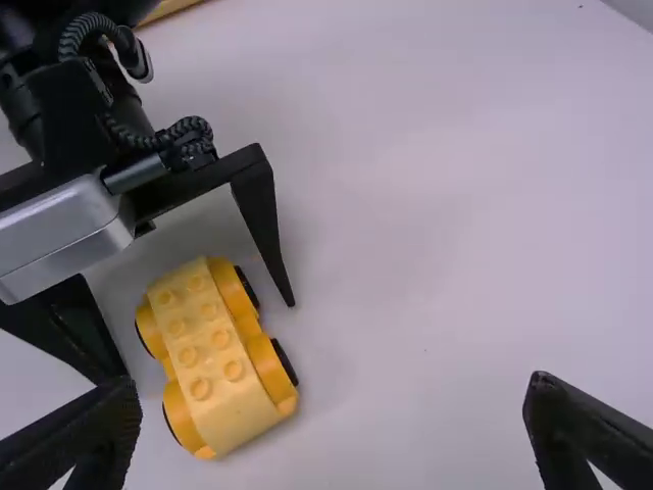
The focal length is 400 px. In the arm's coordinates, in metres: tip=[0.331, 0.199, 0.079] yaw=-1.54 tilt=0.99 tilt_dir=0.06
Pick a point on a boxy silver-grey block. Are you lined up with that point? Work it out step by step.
Boxy silver-grey block: at (61, 230)
Spot straight below the gripper: (344, 442)
Gap right in the image ≈ -0.082 m
Gap up in the image ≈ 0.049 m
Image right, in the arm's axes = (cos(yaw), sin(yaw)) = (cos(-1.54), sin(-1.54)) = (0.031, -1.000)
Image up, in the arm's axes = (-sin(yaw), cos(yaw)) = (1.000, 0.031)
Move = gap right * image right + gap up * image up = -0.082 * (0.031, -1.000) + 0.049 * (1.000, 0.031) = (0.046, 0.084) m
New position = tip + move = (0.331, 0.199) + (0.046, 0.084) = (0.377, 0.283) m
Length of the move = sqrt(0.046^2 + 0.084^2) = 0.096 m
Lined up (within 0.02 m)? 0.096 >= 0.02, so no
